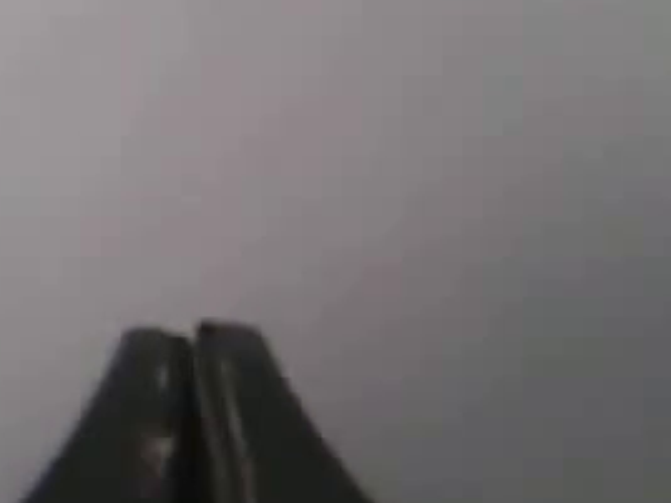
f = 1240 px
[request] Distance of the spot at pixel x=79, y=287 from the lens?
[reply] ~85.0 cm
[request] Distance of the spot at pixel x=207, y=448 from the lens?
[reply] ~9.6 cm
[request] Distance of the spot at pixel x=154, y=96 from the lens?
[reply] ~84.1 cm
